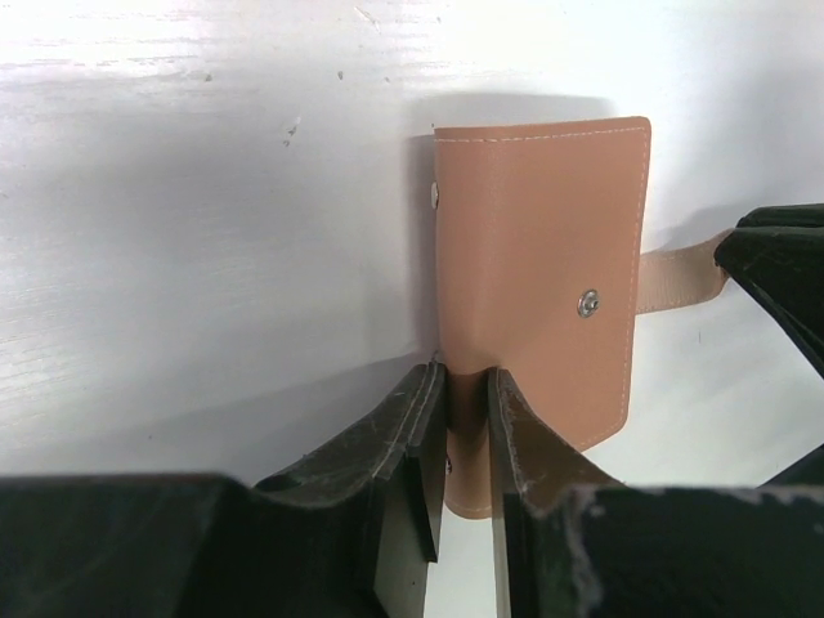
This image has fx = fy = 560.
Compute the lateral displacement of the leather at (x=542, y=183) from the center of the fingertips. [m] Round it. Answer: Close to 0.02 meters to the right.
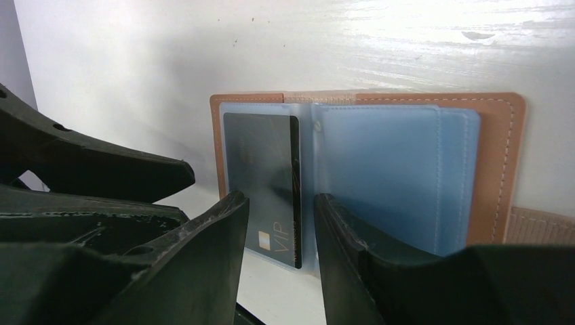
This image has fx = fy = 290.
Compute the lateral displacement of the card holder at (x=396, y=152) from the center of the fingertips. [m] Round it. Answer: Close to 0.05 meters to the right.
